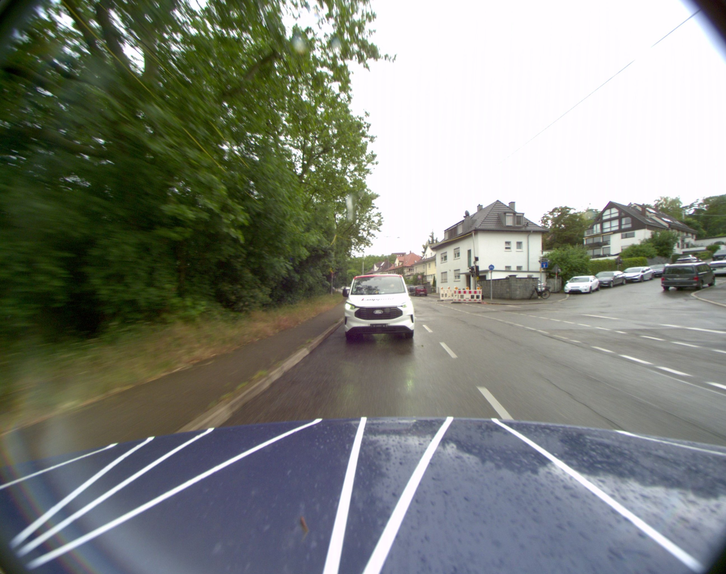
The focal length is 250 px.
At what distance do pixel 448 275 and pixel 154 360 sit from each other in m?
36.6

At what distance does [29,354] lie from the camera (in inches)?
189

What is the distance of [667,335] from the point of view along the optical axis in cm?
710

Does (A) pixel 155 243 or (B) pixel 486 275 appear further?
(B) pixel 486 275

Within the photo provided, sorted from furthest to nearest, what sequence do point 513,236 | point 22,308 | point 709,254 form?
point 709,254 → point 513,236 → point 22,308

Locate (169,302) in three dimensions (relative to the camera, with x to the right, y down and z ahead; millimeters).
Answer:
(-4423, 281, 5796)

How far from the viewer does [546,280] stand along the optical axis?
26503mm

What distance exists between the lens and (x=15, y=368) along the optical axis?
4001 millimetres

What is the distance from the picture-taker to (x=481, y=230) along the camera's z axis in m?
28.9

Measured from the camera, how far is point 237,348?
580cm

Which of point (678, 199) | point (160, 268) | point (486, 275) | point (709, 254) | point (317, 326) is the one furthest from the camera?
point (678, 199)

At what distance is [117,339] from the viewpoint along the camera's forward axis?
5045 mm

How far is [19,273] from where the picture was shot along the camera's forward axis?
396cm

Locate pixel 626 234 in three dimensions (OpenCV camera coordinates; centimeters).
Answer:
(5530, -1164, 5382)

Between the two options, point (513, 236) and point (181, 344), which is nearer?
point (181, 344)

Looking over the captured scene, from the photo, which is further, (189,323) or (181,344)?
(189,323)

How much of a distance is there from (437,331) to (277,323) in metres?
5.42

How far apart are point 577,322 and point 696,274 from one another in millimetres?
18596

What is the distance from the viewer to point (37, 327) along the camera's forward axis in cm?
486

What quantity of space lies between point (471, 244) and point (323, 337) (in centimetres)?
2821

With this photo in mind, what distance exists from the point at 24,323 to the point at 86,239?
160 cm

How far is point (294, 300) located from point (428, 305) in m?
10.3

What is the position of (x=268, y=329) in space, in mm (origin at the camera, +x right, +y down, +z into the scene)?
(-3108, 1276, 8223)
